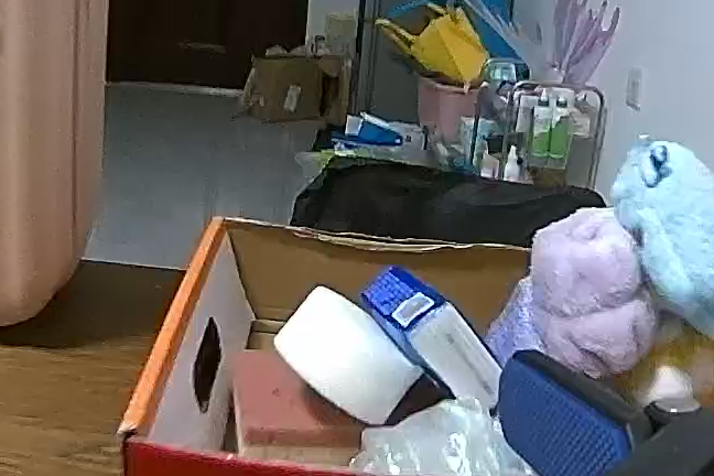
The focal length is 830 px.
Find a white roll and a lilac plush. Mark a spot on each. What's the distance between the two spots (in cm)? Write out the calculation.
White roll: at (332, 341), depth: about 33.2 cm
Lilac plush: at (583, 305), depth: about 29.2 cm
Difference across the image: about 9.5 cm
Depth difference = 33.2 - 29.2 = 4.0 cm
Distance = sqrt(difference across the image^2 + depth difference^2) = sqrt(9.5^2 + 4.0^2) = 10.3 cm
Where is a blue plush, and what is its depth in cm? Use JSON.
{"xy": [662, 196], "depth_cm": 28.9}
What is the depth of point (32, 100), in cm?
40.8
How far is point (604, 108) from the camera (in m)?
1.901
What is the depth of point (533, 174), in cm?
192.4
